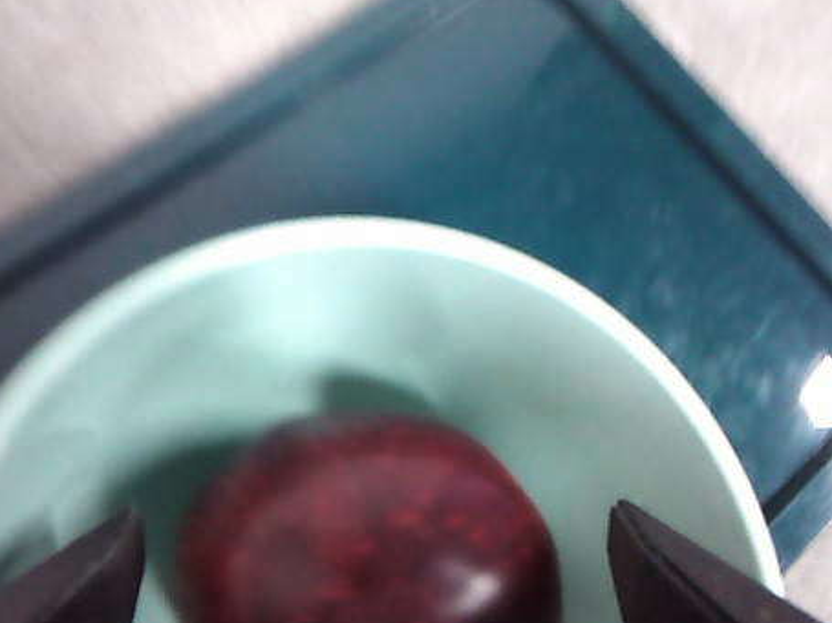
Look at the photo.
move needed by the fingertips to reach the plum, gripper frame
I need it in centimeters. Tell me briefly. The plum is 0.2cm to the left, 0.2cm down and 1.2cm back.
